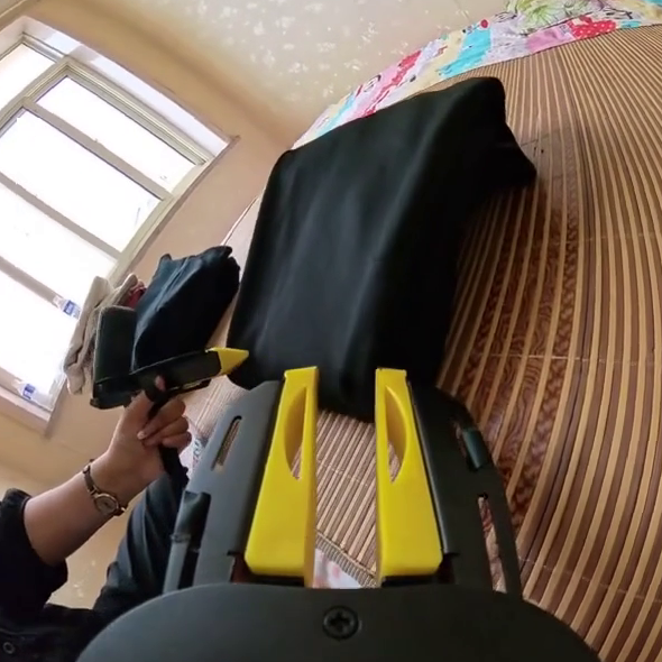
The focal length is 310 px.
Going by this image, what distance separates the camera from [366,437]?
22.5 cm

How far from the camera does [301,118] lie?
185.1 cm

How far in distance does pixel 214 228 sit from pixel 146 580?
1.84 metres

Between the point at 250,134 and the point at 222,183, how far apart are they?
1.486ft

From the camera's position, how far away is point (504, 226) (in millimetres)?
247

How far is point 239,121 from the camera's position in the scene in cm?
191.6

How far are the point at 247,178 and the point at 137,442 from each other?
6.633 feet

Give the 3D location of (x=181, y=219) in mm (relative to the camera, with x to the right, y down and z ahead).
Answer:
(-886, -689, 1732)

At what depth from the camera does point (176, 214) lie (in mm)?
1716

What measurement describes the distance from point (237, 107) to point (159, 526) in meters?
2.44

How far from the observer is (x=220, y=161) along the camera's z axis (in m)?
1.86

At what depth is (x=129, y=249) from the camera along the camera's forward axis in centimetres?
169.1

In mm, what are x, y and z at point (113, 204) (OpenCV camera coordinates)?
(-1363, -850, 1674)

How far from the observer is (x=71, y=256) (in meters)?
1.50

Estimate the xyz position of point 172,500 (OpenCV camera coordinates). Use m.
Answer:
(-0.308, 0.311, 0.496)

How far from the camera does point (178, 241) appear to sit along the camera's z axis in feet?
5.66
